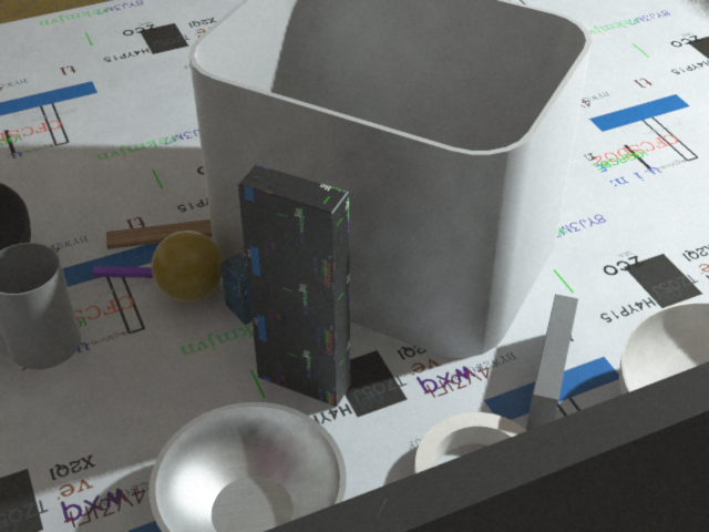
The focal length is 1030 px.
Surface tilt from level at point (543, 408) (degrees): 90 deg
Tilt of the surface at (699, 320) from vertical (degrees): 15 deg
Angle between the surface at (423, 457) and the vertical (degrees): 90 deg
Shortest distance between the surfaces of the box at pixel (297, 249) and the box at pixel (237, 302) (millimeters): 47 mm
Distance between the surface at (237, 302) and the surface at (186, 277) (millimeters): 51 mm
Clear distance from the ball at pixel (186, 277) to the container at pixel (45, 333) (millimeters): 77 mm
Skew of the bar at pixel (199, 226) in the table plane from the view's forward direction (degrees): 80 deg
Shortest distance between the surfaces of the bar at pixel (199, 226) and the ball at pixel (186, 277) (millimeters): 47 mm
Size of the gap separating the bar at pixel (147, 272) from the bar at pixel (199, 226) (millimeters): 31 mm
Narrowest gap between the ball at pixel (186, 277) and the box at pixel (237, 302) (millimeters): 6 mm
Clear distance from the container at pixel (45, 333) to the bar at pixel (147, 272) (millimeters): 59 mm
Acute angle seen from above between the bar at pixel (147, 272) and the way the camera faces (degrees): 88 deg
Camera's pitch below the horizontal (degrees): 44 deg
